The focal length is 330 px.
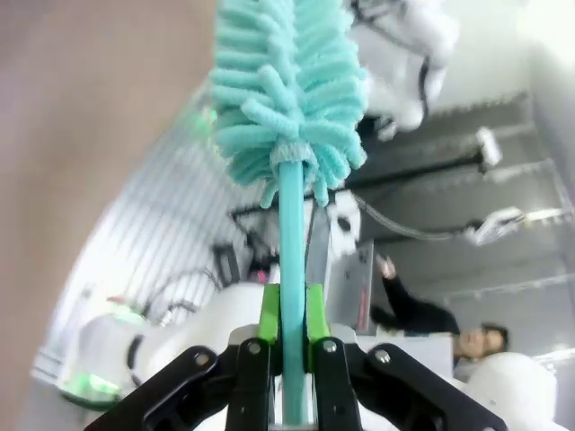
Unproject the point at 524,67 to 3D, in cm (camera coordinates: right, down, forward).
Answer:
(271.4, -176.0, 275.6)

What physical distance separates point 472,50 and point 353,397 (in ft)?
12.89

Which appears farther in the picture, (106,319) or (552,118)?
(552,118)

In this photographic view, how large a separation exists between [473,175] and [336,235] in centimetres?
238.0

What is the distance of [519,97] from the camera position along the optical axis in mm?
3066

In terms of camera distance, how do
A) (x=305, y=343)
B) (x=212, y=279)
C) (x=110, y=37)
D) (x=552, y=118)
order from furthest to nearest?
(x=552, y=118) → (x=212, y=279) → (x=110, y=37) → (x=305, y=343)

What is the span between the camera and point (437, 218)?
113.83 inches

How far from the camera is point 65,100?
0.42 meters

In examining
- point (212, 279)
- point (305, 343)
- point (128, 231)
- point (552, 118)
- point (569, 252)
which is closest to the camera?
point (305, 343)

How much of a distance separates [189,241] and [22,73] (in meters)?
0.56

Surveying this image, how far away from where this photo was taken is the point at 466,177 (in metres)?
2.95

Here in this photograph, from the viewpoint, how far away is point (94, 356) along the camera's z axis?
1.539ft

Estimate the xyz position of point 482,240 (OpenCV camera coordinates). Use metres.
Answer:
(0.835, 0.084, 1.231)

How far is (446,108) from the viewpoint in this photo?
3.53 meters

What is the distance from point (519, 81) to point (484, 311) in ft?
8.89

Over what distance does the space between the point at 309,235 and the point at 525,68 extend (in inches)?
142.47

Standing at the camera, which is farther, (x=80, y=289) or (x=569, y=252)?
(x=569, y=252)

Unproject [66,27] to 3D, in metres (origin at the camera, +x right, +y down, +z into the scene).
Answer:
(-0.398, -0.346, 0.411)

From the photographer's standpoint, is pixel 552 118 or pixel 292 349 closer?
pixel 292 349

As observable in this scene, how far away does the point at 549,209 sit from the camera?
2.35 m

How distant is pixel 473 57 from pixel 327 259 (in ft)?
10.63

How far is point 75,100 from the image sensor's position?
0.43 m

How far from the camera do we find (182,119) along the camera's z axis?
839mm
